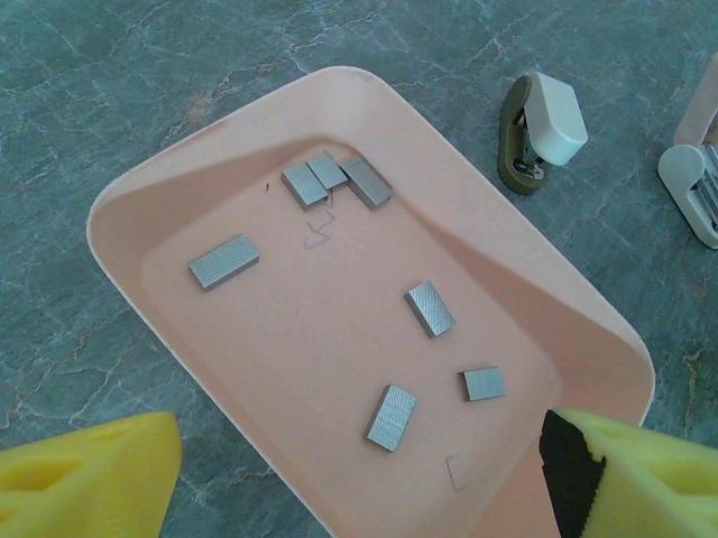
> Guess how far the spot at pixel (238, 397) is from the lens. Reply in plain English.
Relative to the camera, the spot at pixel (238, 397) sits at a depth of 16.5 centimeters.
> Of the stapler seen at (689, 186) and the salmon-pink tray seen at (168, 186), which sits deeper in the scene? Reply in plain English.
Between the stapler seen at (689, 186) and the salmon-pink tray seen at (168, 186), the one lying at greater depth is the stapler.
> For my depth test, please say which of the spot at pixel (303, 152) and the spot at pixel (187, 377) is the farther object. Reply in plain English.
Between the spot at pixel (303, 152) and the spot at pixel (187, 377), the greater distance from the camera belongs to the spot at pixel (303, 152).
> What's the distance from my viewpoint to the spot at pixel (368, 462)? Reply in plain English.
The z-distance from the camera to the spot at pixel (368, 462) is 16.8 centimeters.
